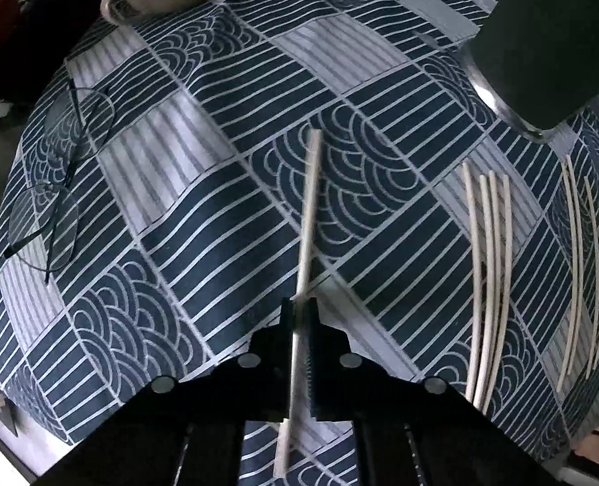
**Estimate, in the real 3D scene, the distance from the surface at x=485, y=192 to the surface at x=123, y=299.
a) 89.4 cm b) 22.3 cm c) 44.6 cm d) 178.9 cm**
b

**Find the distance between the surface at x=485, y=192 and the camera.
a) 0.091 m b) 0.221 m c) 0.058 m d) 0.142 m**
d

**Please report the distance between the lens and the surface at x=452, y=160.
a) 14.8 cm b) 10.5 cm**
a

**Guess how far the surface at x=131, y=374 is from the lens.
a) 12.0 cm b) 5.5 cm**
a

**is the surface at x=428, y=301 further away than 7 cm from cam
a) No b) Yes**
b

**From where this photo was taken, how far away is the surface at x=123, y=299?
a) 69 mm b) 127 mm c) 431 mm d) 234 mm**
b

